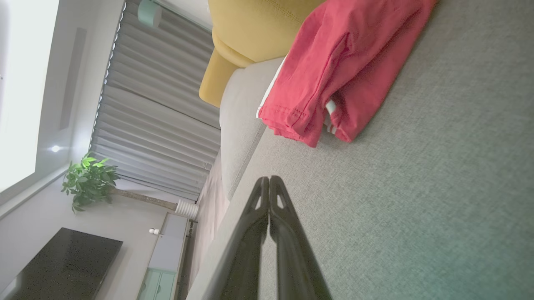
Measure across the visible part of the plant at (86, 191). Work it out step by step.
Actual size ≈ 79.8 cm
Edges: (80, 210), (97, 159)
Size in the image = √((97 - 80)² + (210 - 159)²) = 54 px
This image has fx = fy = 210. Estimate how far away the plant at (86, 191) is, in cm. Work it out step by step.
Distance from the camera = focal length × actual size / size in the image = 210 × 79.8 / 54 = 310.3 cm
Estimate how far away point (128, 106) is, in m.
3.423
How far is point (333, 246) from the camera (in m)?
0.174
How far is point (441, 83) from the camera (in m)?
0.139
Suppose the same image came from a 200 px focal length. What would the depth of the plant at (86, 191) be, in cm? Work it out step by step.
Distance from the camera = focal length × actual size / size in the image = 200 × 79.8 / 54 = 295.6 cm
